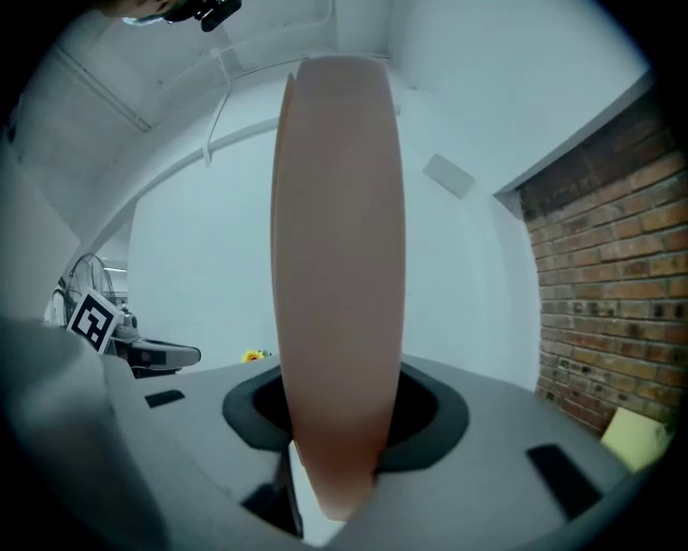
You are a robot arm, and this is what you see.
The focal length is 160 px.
Could you check which is nearer to the camera, the spot at <464, 320> or the spot at <257, 179>?
A) the spot at <464, 320>
B) the spot at <257, 179>
A
What distance separates the spot at <430, 278> from the camera?
A) 628 mm
B) 215 mm
C) 367 mm
A
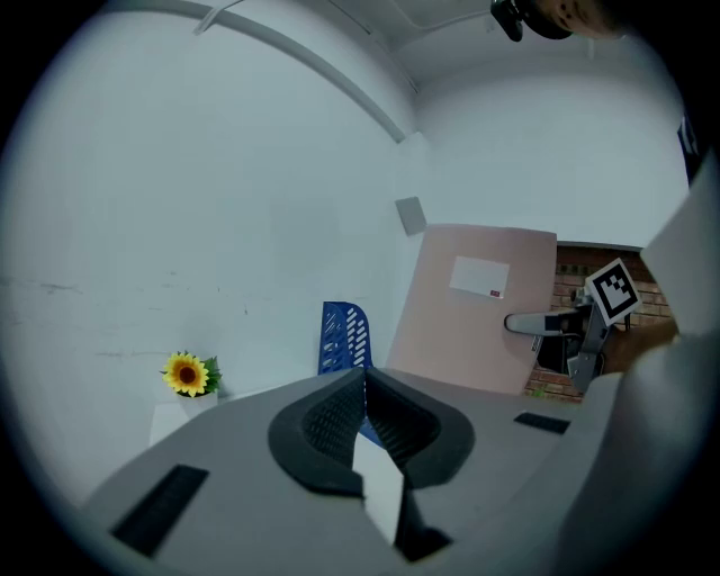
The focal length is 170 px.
Could you check which is nearer to the camera, the spot at <340, 268> or the spot at <304, 267>?
A) the spot at <340, 268>
B) the spot at <304, 267>
B
What distance separates the spot at <228, 393> from the camera?
A) 363 mm
B) 1590 mm
C) 760 mm
A
